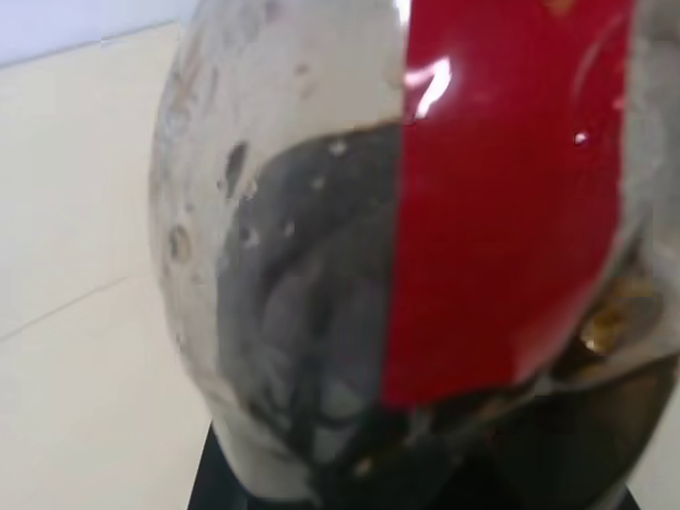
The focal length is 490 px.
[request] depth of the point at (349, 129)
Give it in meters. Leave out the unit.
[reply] 0.15
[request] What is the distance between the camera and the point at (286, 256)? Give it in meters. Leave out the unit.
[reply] 0.16
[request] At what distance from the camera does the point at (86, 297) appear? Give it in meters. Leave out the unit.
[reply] 0.22
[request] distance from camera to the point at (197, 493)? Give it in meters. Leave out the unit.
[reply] 0.07
